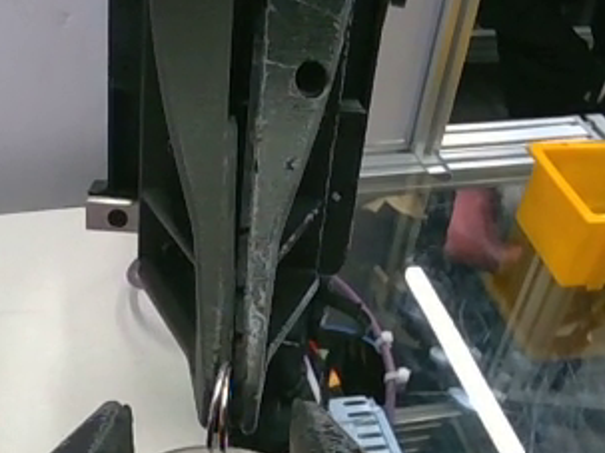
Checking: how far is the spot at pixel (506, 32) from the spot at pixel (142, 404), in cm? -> Straight line: 176.7 centimetres.
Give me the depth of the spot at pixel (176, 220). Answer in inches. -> 7.8 inches, roughly.
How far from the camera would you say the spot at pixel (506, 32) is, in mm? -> I'd estimate 2089 millimetres.
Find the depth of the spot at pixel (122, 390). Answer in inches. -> Somewhere near 21.8 inches.
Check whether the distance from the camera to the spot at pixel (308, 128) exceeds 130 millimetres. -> yes
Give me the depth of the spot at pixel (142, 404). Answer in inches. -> Approximately 21.5 inches.
